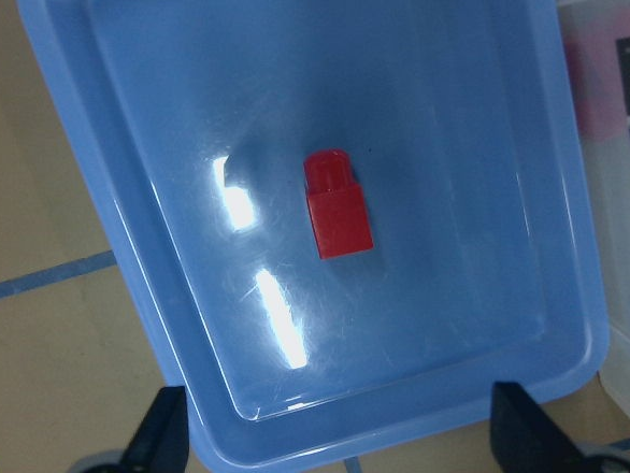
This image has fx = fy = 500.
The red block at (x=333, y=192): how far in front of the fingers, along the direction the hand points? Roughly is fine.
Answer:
12 cm
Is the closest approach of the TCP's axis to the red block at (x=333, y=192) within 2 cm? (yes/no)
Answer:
No
